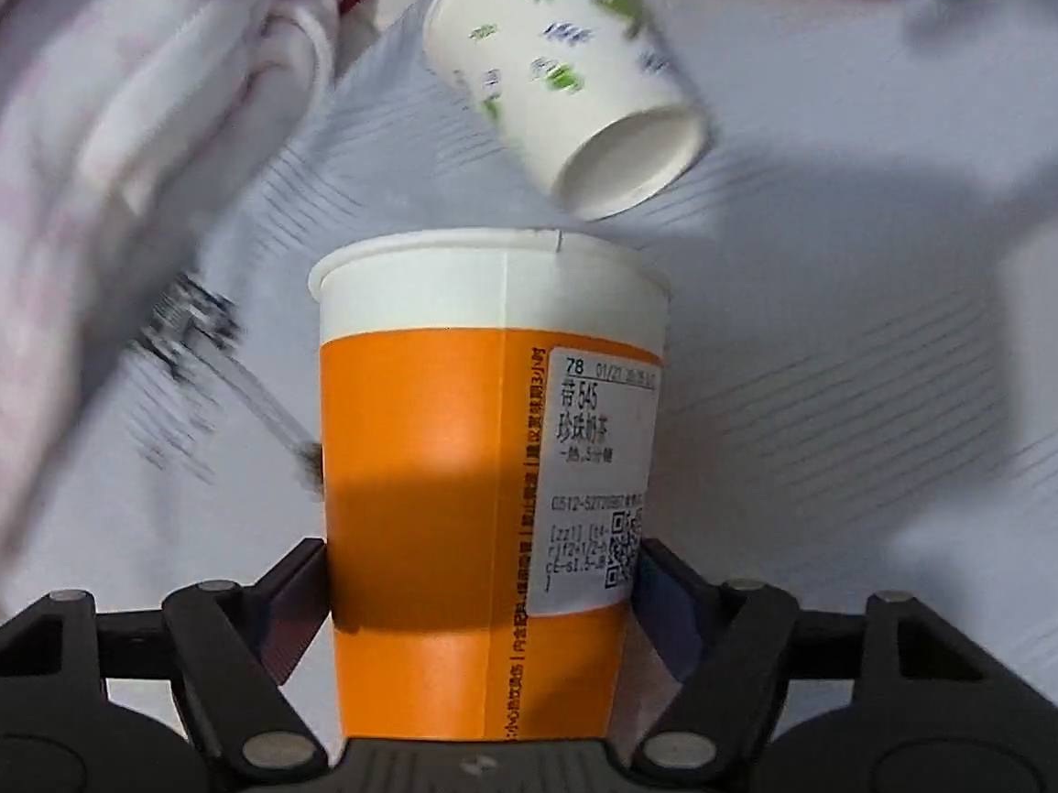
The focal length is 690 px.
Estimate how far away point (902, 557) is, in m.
0.16
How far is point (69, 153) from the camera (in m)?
0.20
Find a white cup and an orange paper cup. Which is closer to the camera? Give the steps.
White cup: pixel (539, 40), depth ≈ 18.0 cm
Orange paper cup: pixel (489, 367), depth ≈ 11.3 cm
Depths: 11.3 < 18.0
Closer: orange paper cup
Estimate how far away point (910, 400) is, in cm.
17.1
